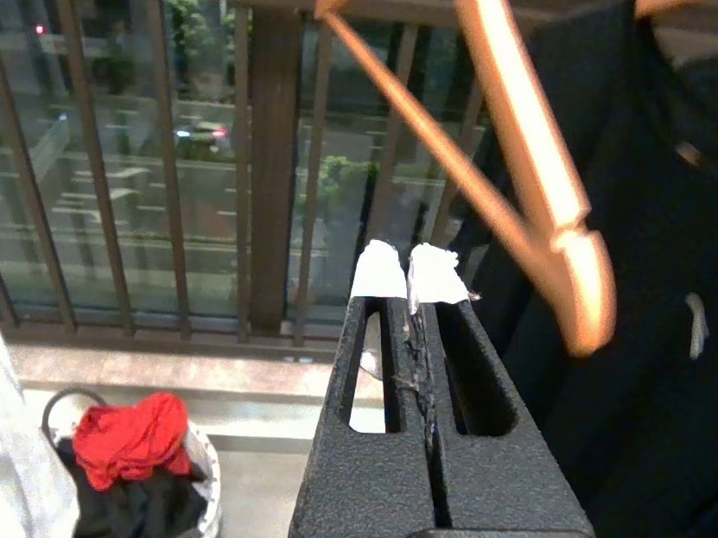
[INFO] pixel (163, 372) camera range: 124.9 centimeters.
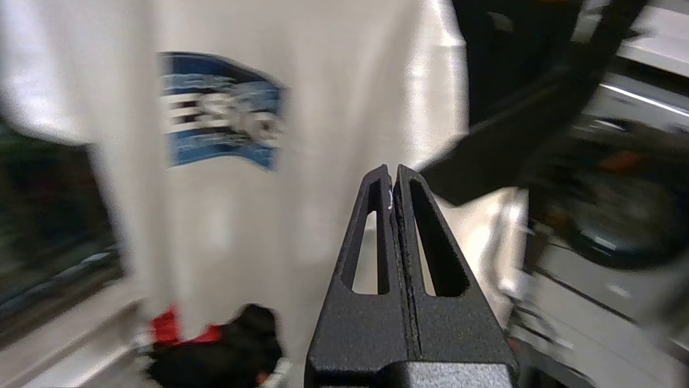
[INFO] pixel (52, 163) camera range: 87.0 centimeters.
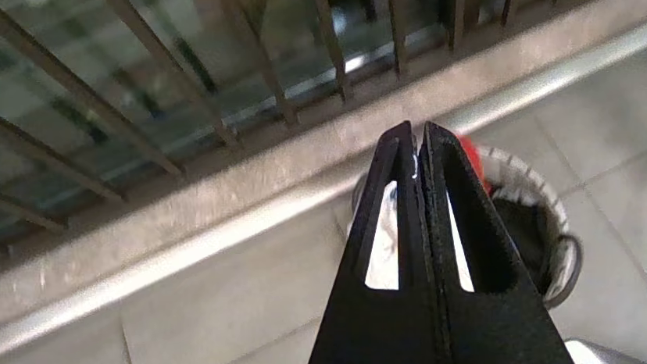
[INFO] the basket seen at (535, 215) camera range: 98.0 centimeters.
